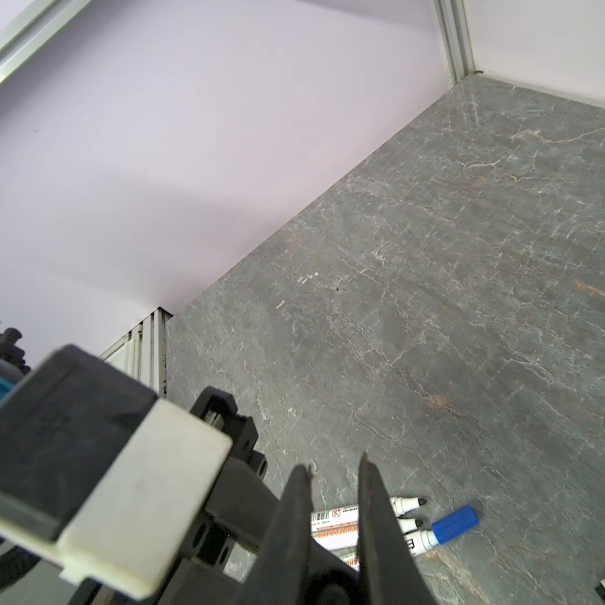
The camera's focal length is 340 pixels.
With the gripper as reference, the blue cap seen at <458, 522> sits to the right.
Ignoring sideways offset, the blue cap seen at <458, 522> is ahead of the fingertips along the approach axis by 3.7 in.
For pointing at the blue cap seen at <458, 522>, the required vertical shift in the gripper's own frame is down.
